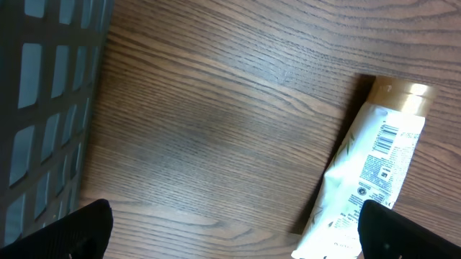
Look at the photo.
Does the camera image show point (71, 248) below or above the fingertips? below
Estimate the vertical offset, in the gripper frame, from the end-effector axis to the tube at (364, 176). 3.0 inches down
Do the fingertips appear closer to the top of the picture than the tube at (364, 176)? no
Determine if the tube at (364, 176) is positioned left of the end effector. no
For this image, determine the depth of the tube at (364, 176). ~9.5 inches
